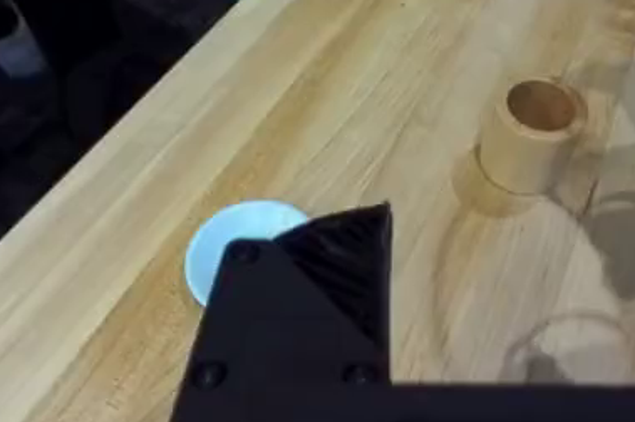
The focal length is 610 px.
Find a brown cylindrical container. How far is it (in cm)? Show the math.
Location: (540, 148)
Edges: (503, 188), (555, 83)
Size in the image = sqrt((555 - 503)^2 + (188 - 83)^2) = 117 px
Physical size ≈ 7.6 cm
Depth = focal length * physical size / size in the image = 610 * 7.6 / 117 = 39.6 cm
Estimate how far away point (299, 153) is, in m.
0.42
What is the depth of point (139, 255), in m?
0.37
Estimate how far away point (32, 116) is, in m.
1.52
